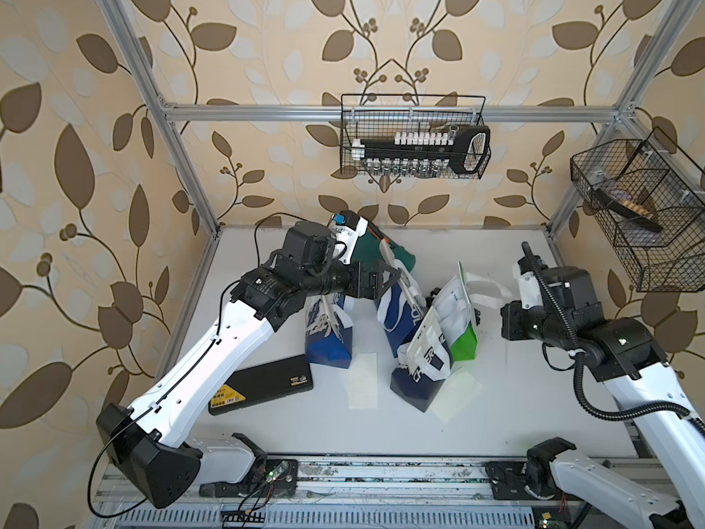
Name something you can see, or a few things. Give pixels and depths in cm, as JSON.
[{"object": "dark object in right basket", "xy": [626, 212], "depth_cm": 75.6}]
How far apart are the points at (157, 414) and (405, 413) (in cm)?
58.7
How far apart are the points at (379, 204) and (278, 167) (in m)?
0.347
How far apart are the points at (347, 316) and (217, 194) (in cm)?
66.6
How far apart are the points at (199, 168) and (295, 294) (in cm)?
78.2
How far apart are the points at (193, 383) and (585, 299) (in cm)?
52.9
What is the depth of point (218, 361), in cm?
43.6
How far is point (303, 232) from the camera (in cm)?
50.6
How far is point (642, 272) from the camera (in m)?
0.646
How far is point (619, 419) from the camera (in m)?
0.410
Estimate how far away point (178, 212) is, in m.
1.069
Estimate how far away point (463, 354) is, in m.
0.915
